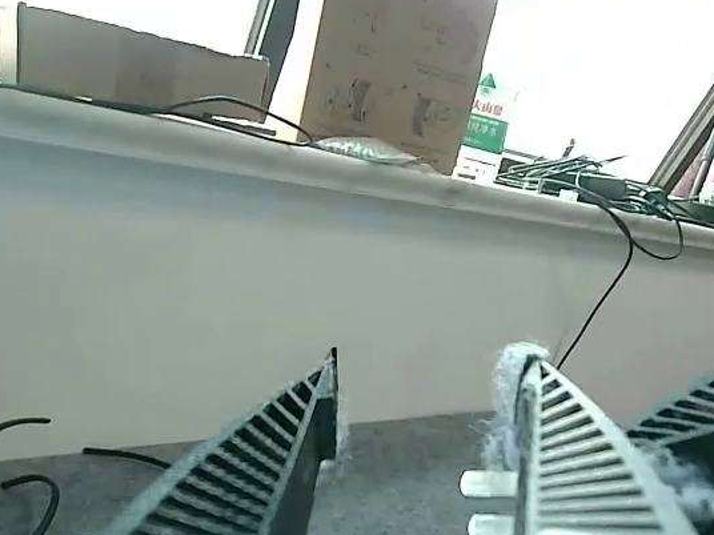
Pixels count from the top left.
### How far does the camera sit from the spot at column 566, row 426?
99 millimetres.

### Could you work out the distance between the tall brown cardboard box at column 389, row 52 and the long low carton at column 116, row 61?
That's roughly 214 millimetres.

### Which one is deeper in the image, the ledge at column 72, row 109 or the tall brown cardboard box at column 389, row 52?
Probably the tall brown cardboard box.

### The ledge at column 72, row 109 from the crumpled pale wrapper at column 362, row 149, distance?
~223 millimetres

